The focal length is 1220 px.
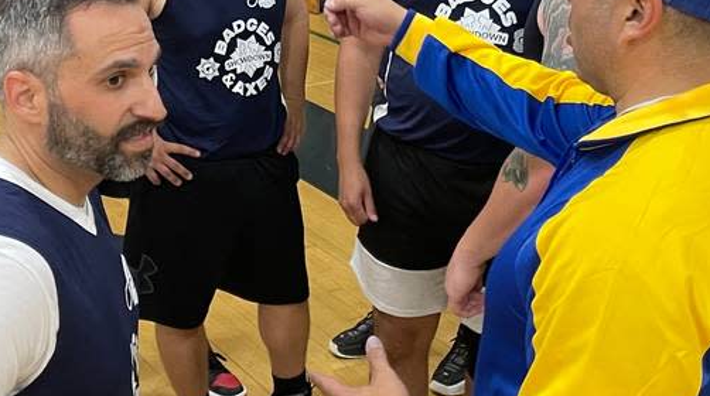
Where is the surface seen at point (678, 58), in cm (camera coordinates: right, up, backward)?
(42, 18, -163)

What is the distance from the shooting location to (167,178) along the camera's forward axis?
355 centimetres

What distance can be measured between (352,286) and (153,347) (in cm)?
93

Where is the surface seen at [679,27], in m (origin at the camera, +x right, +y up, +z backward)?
(0.42, 0.22, -1.62)

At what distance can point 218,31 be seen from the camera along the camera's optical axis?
3.52 meters

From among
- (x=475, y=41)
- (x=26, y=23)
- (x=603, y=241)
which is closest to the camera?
(x=603, y=241)

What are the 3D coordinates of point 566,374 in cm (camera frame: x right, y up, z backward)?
(25, -21, -150)

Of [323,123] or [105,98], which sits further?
[323,123]

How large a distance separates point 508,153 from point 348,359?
55.1 inches

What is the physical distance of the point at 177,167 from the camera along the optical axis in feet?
11.6

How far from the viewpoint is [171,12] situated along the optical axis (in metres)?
3.49

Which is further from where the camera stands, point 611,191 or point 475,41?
point 475,41

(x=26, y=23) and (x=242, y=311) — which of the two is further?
(x=242, y=311)

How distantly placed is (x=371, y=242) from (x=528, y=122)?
1345 mm

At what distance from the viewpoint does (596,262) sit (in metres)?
1.49

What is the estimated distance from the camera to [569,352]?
4.93 ft

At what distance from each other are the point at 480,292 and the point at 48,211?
4.71 ft

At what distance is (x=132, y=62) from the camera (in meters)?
1.85

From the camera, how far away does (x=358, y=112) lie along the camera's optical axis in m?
3.63

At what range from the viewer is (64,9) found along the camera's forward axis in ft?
5.94

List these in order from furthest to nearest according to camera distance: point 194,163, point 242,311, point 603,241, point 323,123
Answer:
point 323,123
point 242,311
point 194,163
point 603,241

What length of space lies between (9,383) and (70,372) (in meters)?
0.14

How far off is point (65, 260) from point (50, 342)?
12 centimetres
